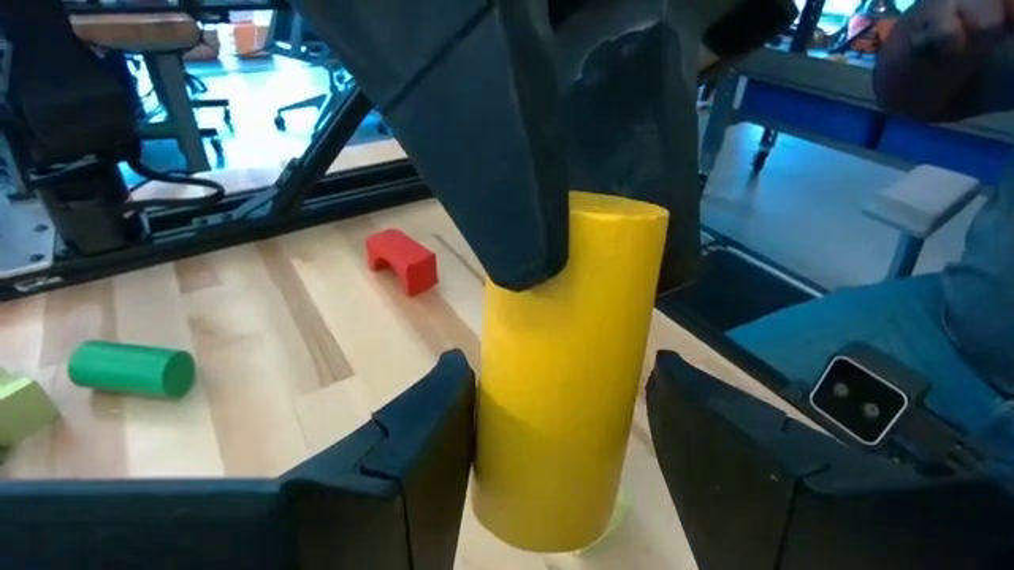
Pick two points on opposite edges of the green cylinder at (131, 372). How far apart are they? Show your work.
Real span ~ 2.9 cm
Opposite edges: (129, 394), (135, 345)
Span in the image = sqrt((135 - 129)**2 + (394 - 345)**2) = 49 px
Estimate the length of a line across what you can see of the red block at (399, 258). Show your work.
Real span ~ 7.0 cm
Opposite edges: (369, 236), (434, 284)
Span in the image = sqrt((434 - 369)**2 + (284 - 236)**2) = 81 px
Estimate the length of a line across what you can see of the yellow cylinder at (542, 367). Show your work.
Real span ~ 2.8 cm
Opposite edges: (482, 357), (637, 384)
Span in the image = sqrt((637 - 482)**2 + (384 - 357)**2) = 157 px
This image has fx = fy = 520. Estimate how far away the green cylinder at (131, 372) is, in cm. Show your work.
Distance = focal length * real span / span in the image = 520 * 2.9 / 49 = 30.8 cm
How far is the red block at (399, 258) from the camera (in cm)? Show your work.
Distance = focal length * real span / span in the image = 520 * 7.0 / 81 = 44.9 cm
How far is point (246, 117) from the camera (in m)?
3.037
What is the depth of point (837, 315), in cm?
73.7
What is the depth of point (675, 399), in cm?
8.9
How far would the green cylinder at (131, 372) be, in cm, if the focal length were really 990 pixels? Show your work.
Distance = focal length * real span / span in the image = 990 * 2.9 / 49 = 58.6 cm
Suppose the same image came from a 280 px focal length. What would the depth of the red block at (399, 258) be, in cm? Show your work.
Distance = focal length * real span / span in the image = 280 * 7.0 / 81 = 24.2 cm
